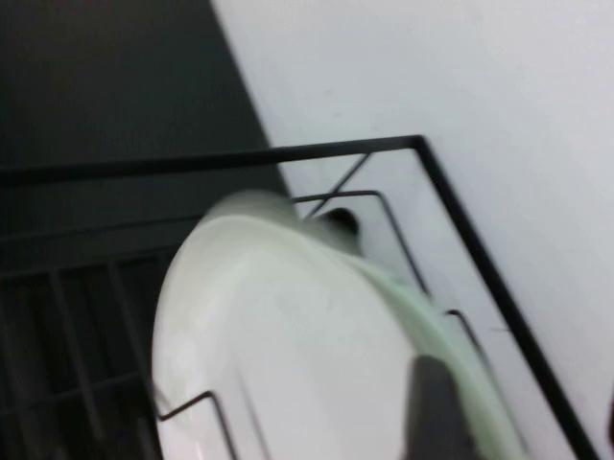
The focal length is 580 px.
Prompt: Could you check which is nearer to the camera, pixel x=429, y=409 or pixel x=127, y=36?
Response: pixel x=429, y=409

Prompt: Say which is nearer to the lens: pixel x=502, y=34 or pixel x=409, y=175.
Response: pixel x=502, y=34

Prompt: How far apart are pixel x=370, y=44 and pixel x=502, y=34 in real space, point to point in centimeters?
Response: 10.2

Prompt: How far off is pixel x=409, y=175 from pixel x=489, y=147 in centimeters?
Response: 6.5

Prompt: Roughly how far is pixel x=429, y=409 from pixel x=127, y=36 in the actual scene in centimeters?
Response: 41.6

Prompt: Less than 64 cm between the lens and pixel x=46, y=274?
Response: yes

